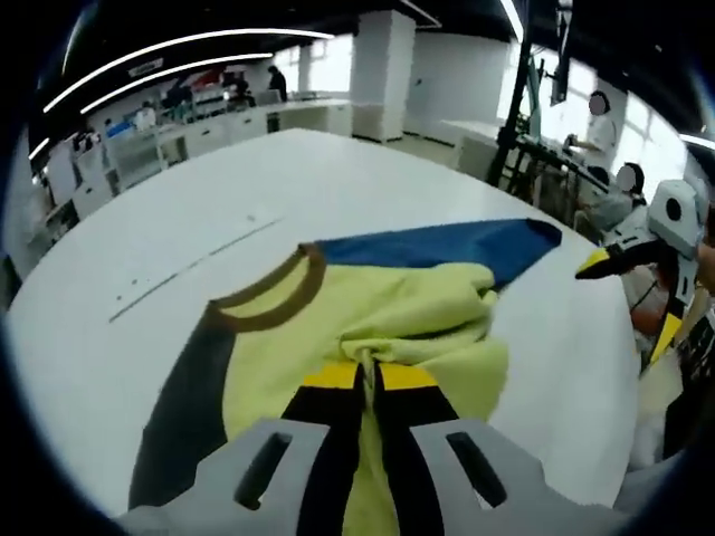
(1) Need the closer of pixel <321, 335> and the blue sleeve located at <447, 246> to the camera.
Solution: Pixel <321, 335>
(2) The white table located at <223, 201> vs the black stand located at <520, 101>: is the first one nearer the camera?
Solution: Yes
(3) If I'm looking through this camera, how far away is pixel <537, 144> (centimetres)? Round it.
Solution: 43 centimetres
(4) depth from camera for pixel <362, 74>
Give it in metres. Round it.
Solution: 3.19 metres
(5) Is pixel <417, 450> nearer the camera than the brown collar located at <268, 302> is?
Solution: Yes
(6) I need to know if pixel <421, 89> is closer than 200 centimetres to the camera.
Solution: No
